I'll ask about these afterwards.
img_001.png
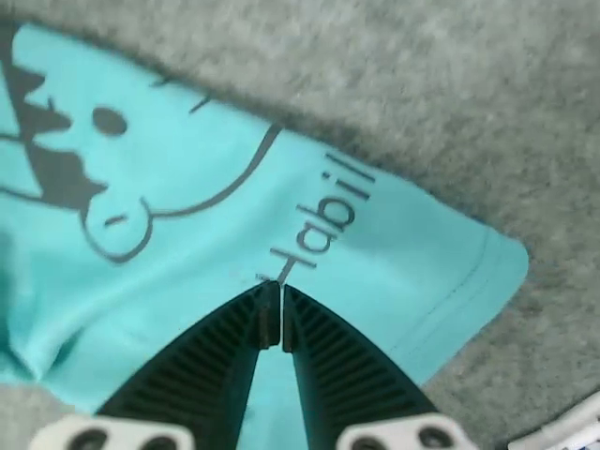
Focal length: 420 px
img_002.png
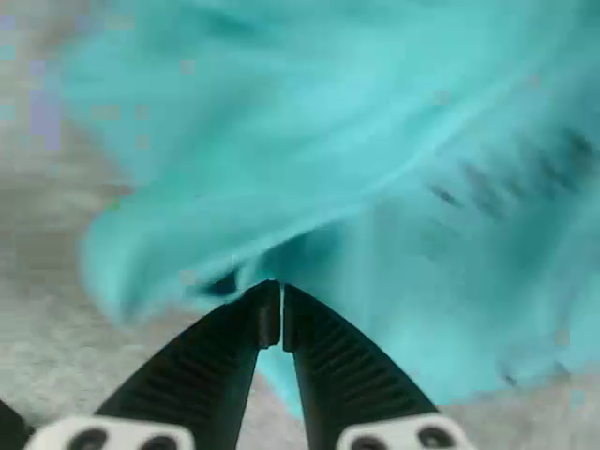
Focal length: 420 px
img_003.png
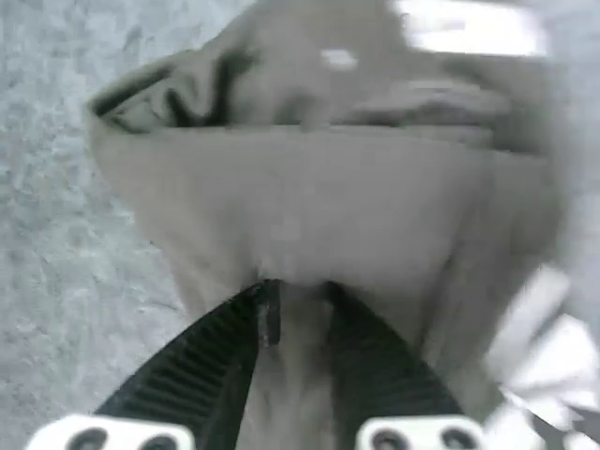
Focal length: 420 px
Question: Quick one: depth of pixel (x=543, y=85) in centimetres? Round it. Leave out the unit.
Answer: 13

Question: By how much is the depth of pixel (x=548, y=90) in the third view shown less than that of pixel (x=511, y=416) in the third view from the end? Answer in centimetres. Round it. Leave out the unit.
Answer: 7

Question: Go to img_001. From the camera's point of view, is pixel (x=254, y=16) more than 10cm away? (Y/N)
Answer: Y

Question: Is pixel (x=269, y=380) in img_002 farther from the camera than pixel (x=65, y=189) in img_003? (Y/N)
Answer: Y

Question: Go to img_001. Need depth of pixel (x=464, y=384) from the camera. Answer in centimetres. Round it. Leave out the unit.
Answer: 19

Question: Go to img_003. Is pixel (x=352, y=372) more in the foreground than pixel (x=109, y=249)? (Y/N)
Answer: Y

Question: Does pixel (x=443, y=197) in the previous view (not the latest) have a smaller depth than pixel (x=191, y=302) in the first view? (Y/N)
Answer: Y

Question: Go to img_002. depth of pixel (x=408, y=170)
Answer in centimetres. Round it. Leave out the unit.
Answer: 13

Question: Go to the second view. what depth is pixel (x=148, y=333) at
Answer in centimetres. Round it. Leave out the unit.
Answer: 19

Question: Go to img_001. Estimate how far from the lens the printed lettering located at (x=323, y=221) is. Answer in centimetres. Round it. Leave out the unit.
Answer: 15

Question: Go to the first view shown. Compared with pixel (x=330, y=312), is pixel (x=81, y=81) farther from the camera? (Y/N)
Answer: Y

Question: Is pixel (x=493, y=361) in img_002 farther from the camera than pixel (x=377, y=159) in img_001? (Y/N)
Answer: Y

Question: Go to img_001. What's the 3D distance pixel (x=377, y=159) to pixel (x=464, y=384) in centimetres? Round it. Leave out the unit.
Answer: 11

